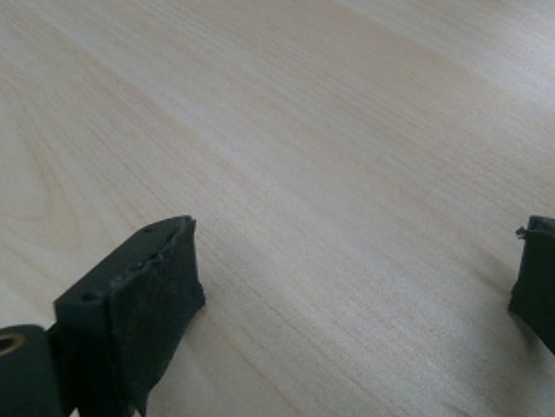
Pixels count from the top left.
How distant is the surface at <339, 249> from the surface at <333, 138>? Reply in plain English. Straight-line distance, the surface at <333, 138> to the surface at <339, 249>: 3.8 cm.
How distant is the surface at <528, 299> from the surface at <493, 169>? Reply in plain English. Straight-line distance, the surface at <493, 169> to the surface at <528, 299>: 5.0 cm.
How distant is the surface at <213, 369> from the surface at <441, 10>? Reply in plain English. Straight-line distance, the surface at <441, 10> to the surface at <213, 369>: 15.2 cm.
